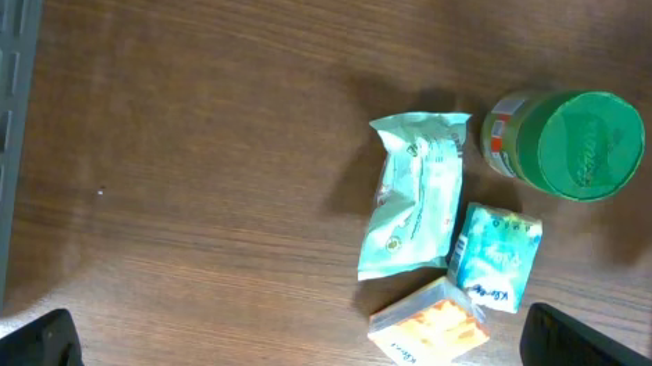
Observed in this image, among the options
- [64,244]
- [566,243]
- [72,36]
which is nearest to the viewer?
[72,36]

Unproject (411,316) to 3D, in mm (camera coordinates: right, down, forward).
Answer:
(64, 101, 346)

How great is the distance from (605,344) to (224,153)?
0.957 ft

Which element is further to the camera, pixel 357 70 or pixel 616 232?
pixel 616 232

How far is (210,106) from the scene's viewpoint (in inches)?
12.96

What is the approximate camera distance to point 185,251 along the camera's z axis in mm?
350

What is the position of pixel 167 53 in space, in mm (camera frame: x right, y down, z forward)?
(-115, -94, 319)

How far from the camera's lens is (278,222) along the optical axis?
0.352 meters

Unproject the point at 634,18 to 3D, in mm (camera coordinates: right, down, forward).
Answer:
(232, -124, 345)

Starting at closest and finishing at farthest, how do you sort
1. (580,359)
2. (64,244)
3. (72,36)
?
(580,359), (72,36), (64,244)

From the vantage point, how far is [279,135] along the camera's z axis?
13.31 inches

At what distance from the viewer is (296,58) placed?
0.328 meters

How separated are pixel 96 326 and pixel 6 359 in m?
0.324

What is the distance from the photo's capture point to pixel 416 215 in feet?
1.025

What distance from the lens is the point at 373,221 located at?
1.074ft

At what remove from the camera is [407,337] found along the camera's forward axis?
0.351 m

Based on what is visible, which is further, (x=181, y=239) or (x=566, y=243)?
(x=566, y=243)

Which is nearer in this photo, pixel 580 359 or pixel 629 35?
pixel 580 359

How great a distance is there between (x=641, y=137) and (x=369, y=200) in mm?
178

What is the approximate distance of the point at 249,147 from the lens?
33.8cm

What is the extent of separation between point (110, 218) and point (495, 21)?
0.327m

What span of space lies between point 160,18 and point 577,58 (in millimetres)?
312

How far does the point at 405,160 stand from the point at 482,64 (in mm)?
105
